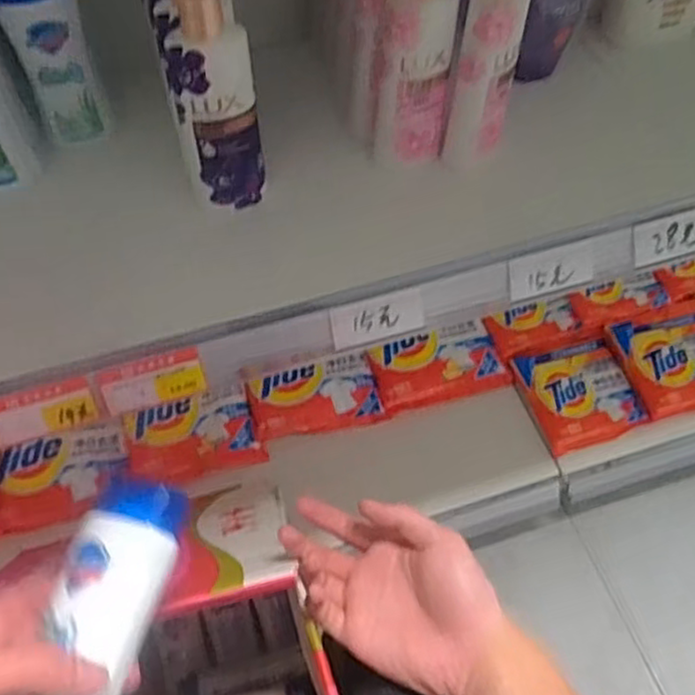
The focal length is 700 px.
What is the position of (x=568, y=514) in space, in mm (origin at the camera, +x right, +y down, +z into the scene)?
(341, 257, 1097)

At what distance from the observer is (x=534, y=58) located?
2.042ft

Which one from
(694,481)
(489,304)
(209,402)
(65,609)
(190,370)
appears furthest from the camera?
(694,481)

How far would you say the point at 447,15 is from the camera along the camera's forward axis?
0.477m

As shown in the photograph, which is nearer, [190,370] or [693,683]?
[190,370]

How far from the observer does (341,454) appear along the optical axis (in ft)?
3.343

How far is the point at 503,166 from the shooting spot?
0.899m

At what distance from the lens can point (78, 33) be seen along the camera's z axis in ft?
1.659

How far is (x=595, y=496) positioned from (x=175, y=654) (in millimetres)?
615

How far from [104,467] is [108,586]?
647 mm

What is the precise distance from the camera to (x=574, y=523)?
1.097 metres

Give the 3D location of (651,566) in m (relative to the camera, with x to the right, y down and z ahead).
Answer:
(0.452, 0.325, 1.066)

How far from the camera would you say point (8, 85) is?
0.523m

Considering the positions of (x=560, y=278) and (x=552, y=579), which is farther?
(x=552, y=579)

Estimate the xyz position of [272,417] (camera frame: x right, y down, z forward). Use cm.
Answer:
(-10.6, 9.9, 98.9)

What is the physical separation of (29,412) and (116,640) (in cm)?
19.7

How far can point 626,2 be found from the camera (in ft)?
2.172

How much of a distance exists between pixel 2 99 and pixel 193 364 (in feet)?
0.844

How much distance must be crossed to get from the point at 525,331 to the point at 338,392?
32.7 cm

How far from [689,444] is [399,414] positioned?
457 millimetres

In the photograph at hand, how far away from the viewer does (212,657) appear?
2.741 ft

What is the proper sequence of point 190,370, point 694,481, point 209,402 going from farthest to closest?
point 694,481
point 209,402
point 190,370
